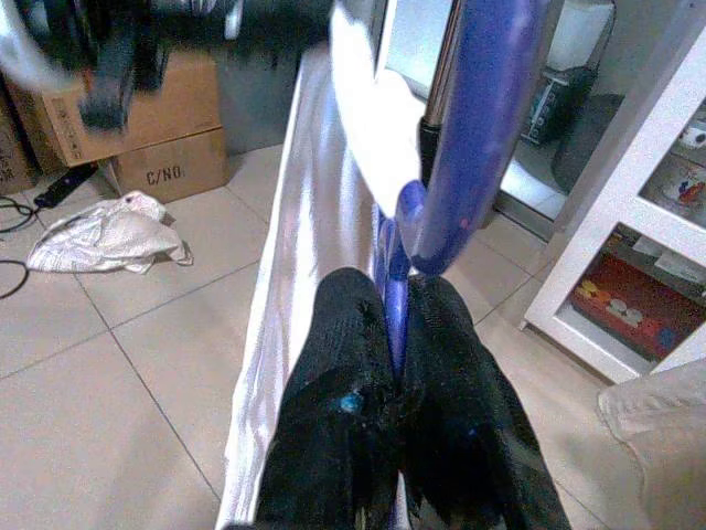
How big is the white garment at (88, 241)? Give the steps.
Real size: about 34.2 cm
Endpoints: (30, 253), (167, 227)
Apparent size = sqrt((167 - 30)^2 + (253 - 227)^2) = 139 px
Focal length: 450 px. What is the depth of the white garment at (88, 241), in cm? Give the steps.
Distance = focal length * real size / apparent size = 450 * 34.2 / 139 = 110.7 cm
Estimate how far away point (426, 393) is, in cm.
6.4
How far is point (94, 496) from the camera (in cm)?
77.7
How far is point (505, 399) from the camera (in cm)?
6.2
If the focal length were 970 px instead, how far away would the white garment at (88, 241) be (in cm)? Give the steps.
Distance = focal length * real size / apparent size = 970 * 34.2 / 139 = 238.7 cm
